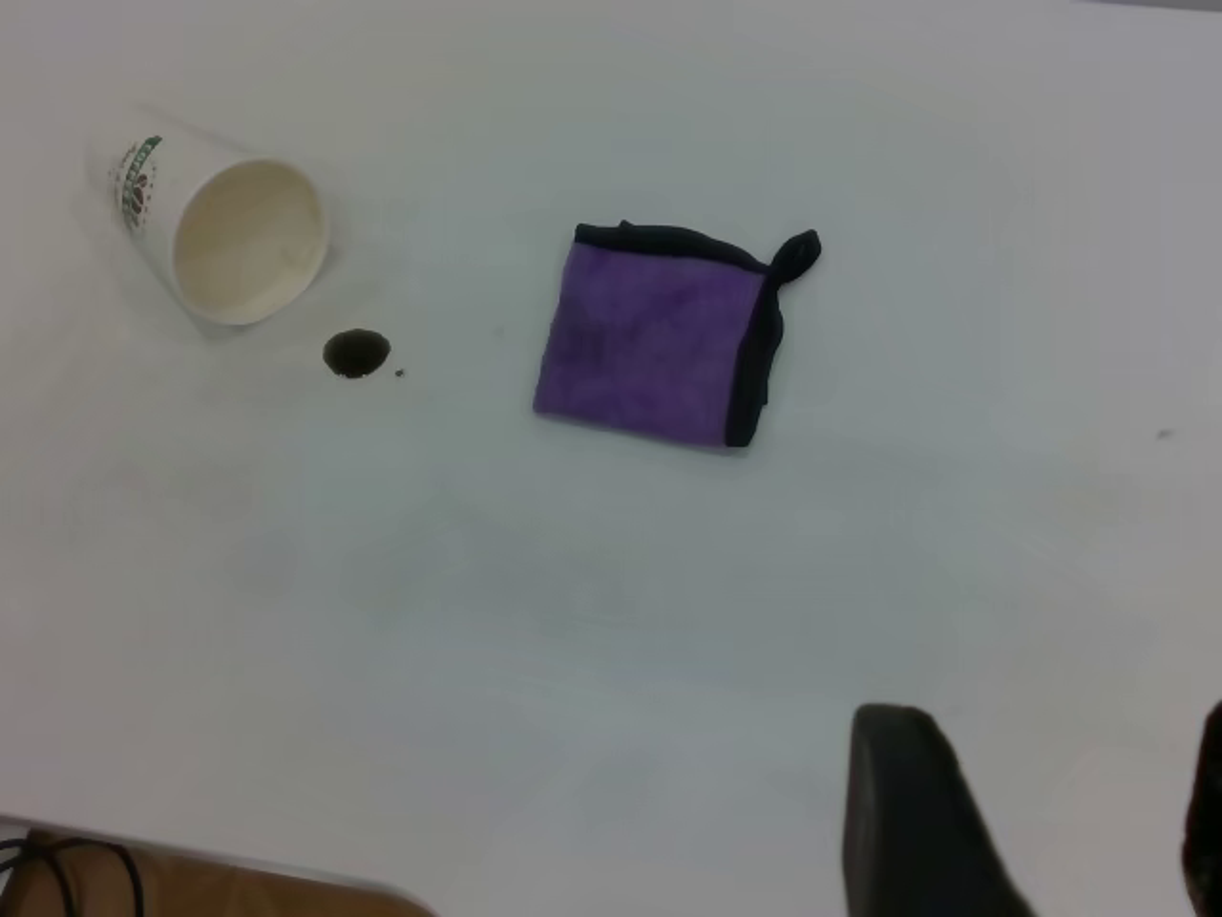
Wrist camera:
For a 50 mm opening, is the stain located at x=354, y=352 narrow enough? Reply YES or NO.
YES.
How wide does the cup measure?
77 mm.
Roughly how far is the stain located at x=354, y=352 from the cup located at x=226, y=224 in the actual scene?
95 mm.
